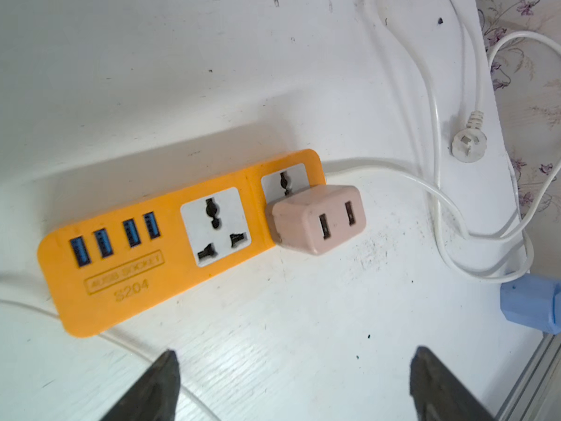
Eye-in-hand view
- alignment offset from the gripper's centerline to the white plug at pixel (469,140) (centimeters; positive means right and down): +18.6, +2.4
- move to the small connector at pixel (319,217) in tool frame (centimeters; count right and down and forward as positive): +1.1, -0.2, +7.6
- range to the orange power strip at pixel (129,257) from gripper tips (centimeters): 10.3
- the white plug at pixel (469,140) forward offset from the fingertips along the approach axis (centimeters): 26.3
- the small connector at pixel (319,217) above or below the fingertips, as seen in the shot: above
